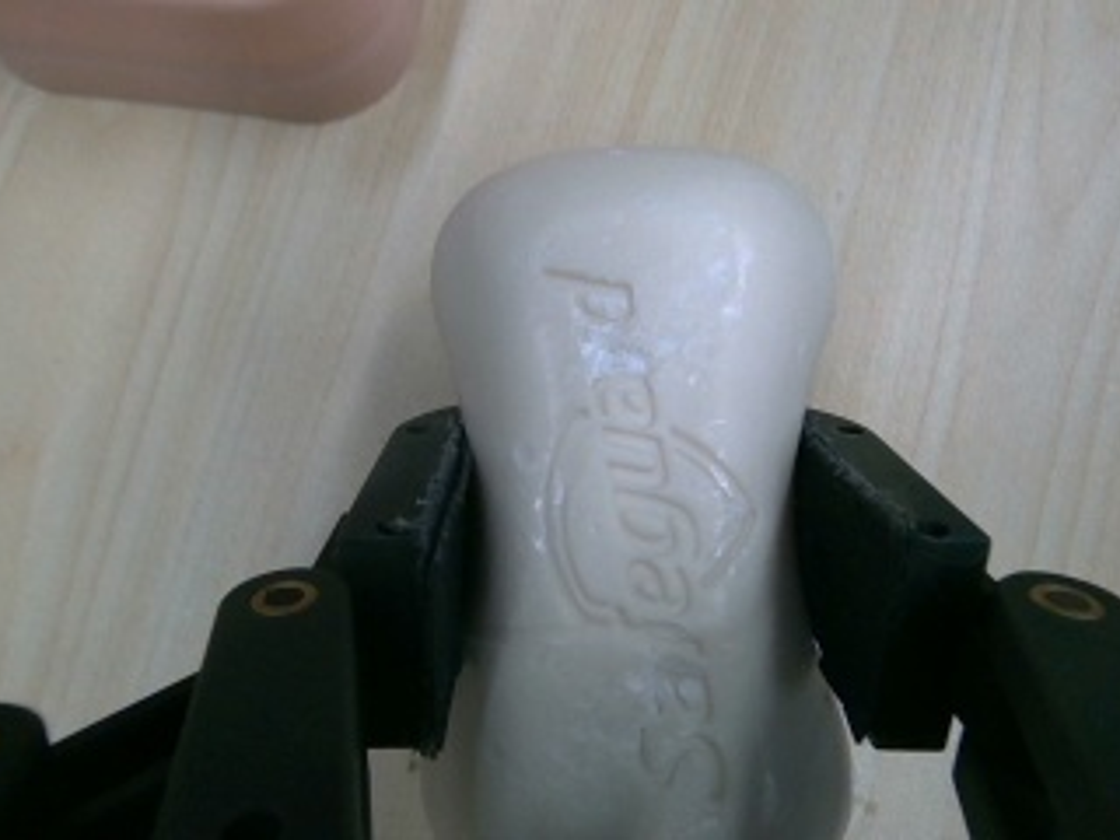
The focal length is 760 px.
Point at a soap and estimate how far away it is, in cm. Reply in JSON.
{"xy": [285, 61], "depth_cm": 12.5}
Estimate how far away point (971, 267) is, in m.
0.14
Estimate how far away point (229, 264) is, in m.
0.14
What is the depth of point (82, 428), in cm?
13.8
